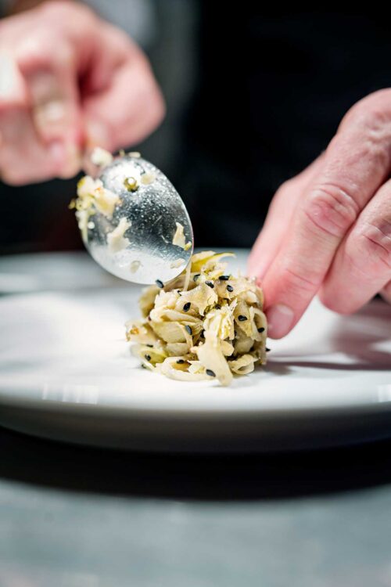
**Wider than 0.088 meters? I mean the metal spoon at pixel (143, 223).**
No

